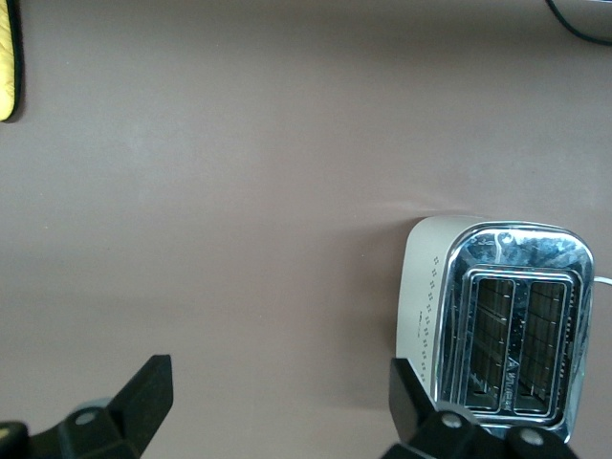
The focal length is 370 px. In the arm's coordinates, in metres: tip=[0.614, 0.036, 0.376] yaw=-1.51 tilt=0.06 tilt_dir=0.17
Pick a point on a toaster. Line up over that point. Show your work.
Toaster: at (493, 313)
Where the gripper would land: (300, 256)
Error right in the image ~ 0.207 m
Error up in the image ~ -0.044 m
Image right, in the arm's axes = (cos(yaw), sin(yaw)) = (cos(-1.51), sin(-1.51)) = (0.061, -0.998)
Image up, in the arm's axes = (-sin(yaw), cos(yaw)) = (0.998, 0.061)
Move = error right * image right + error up * image up = 0.207 * (0.061, -0.998) + (-0.044) * (0.998, 0.061) = (-0.031, -0.209) m
Goal = tip + move = (0.614, 0.036) + (-0.031, -0.209) = (0.583, -0.173) m
Distance to move = sqrt((-0.031)**2 + (-0.209)**2) = 0.211 m
Lined up before the move (within 0.02 m)? 0.211 >= 0.02, so no
